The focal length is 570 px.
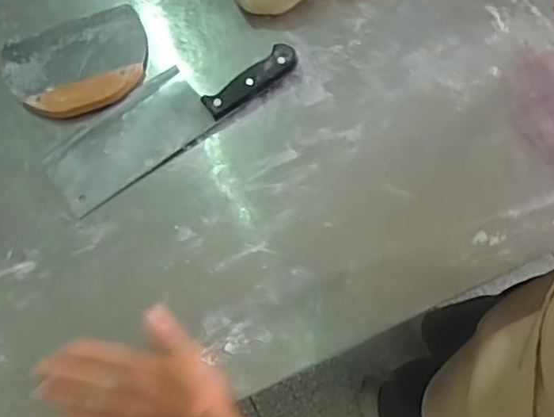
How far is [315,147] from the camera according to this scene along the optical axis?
587mm

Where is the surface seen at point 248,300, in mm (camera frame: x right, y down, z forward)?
(-29, 90, 558)

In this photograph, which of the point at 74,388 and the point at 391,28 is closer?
the point at 74,388

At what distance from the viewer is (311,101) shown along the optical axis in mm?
604

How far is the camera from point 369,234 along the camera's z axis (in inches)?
22.49

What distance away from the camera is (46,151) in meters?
0.594

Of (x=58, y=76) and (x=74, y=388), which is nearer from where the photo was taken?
(x=74, y=388)

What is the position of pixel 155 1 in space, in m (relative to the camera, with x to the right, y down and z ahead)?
(-0.135, -0.231, 0.636)

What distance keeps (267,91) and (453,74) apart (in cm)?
20.1

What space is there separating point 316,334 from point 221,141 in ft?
0.713

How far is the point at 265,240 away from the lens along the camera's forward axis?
57.0 cm

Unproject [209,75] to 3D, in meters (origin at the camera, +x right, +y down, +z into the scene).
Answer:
(-0.072, -0.141, 0.606)

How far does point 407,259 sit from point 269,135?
0.188 metres

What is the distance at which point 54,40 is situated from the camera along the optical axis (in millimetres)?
621

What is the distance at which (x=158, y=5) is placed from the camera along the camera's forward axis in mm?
635

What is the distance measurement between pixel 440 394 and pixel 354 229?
251 millimetres

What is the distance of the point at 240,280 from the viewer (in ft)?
1.842

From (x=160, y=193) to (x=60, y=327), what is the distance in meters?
0.164

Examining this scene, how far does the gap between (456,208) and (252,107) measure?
0.235 m

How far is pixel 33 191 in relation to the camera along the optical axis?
0.586 m
